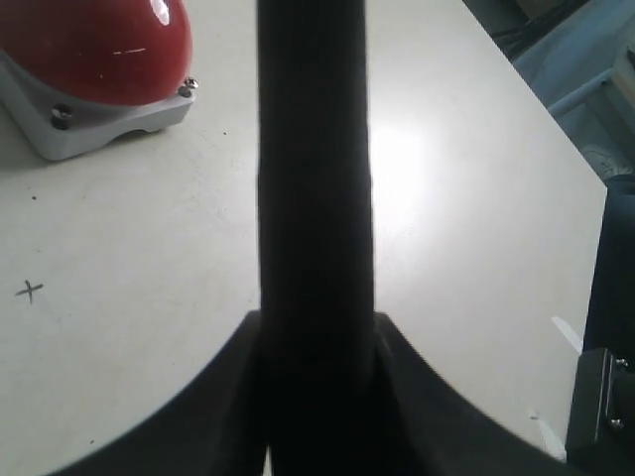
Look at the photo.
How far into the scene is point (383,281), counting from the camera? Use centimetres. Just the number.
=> 34.0
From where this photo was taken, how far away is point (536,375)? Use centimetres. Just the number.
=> 40.2
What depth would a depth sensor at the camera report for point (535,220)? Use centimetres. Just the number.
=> 53.8
